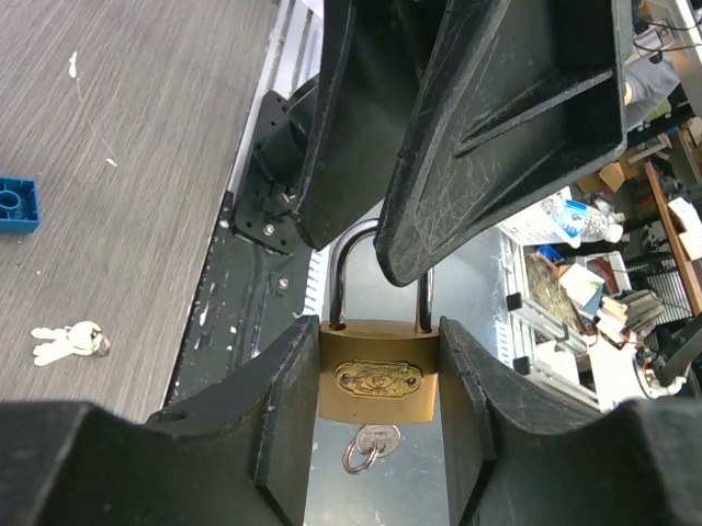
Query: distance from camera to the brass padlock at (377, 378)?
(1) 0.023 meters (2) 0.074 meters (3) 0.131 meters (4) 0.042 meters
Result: 3
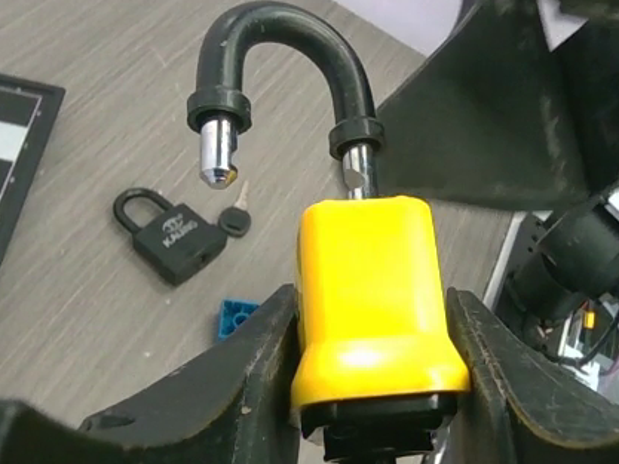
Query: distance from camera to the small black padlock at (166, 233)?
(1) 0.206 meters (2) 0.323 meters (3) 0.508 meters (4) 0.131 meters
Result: 3
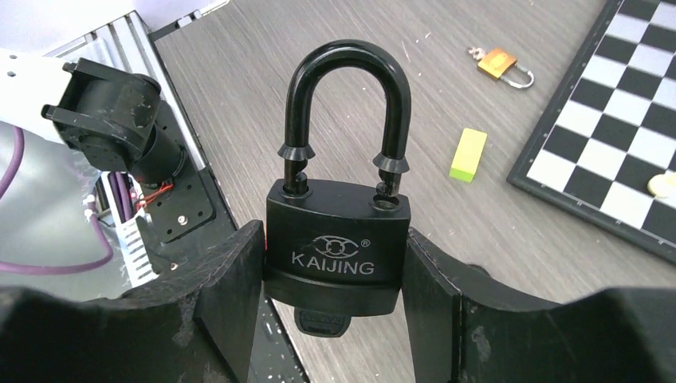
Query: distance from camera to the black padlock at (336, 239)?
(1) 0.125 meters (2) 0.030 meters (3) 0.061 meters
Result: 1
